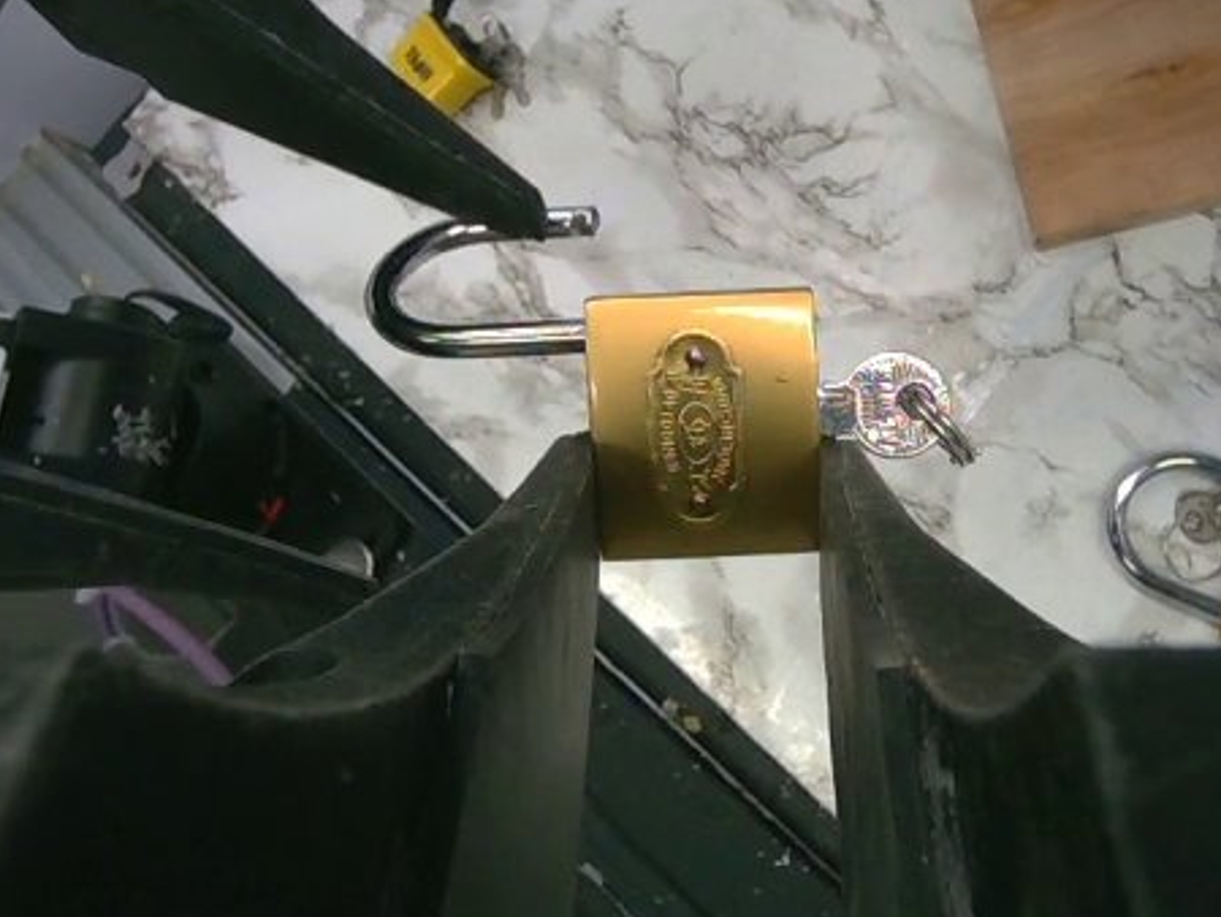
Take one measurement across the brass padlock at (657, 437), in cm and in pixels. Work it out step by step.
Physical size: about 3.6 cm
Edges: (634, 557), (686, 294)
Apparent size = sqrt((686 - 634)^2 + (557 - 294)^2) = 268 px
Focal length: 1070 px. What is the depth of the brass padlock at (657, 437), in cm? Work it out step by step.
Depth = focal length * physical size / apparent size = 1070 * 3.6 / 268 = 14.4 cm
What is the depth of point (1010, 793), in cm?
4.9
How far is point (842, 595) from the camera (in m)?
0.122
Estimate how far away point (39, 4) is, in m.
0.137
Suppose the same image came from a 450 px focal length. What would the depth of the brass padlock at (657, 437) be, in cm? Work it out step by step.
Depth = focal length * physical size / apparent size = 450 * 3.6 / 268 = 6.0 cm
